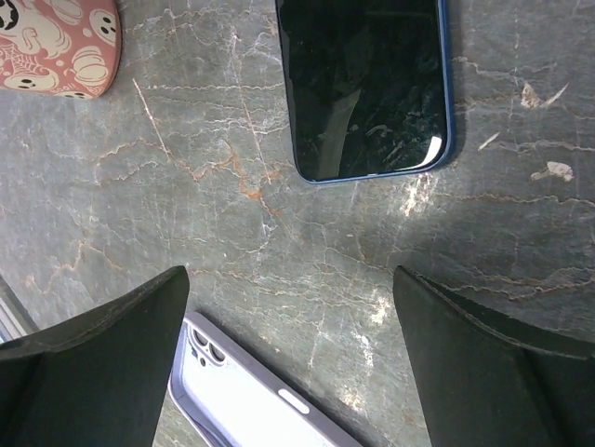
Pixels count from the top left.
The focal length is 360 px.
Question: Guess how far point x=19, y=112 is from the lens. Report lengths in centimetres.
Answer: Looks like 40.1 centimetres.

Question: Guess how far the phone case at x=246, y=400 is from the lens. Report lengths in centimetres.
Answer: Looks like 22.4 centimetres.

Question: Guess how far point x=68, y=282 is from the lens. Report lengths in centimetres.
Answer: Looks like 37.7 centimetres.

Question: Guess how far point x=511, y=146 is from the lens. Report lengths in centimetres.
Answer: Looks like 12.3 centimetres.

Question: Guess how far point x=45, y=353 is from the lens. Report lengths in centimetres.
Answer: Looks like 6.6 centimetres.

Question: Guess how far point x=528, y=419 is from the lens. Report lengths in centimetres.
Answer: Looks like 6.6 centimetres.

